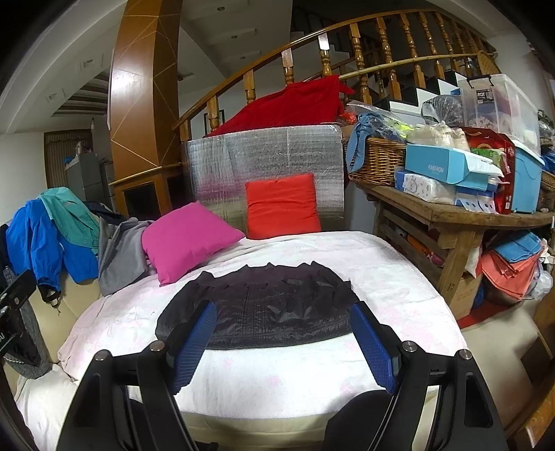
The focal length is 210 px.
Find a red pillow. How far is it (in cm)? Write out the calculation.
Location: (280, 205)
Opposite edges: (247, 211), (316, 202)
Apparent span = sqrt((316 - 247)**2 + (211 - 202)**2) = 70 px
Real span ~ 39.5 cm
Depth = focal length * real span / apparent span = 210 * 39.5 / 70 = 118.5 cm
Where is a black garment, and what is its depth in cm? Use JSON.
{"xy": [269, 306], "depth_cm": 50.3}
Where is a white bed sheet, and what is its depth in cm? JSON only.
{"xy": [303, 379], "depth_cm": 37.8}
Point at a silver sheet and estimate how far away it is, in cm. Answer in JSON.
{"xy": [222, 162], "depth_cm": 120.4}
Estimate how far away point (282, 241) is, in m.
0.996
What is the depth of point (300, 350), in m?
0.441
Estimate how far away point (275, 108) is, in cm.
108.2
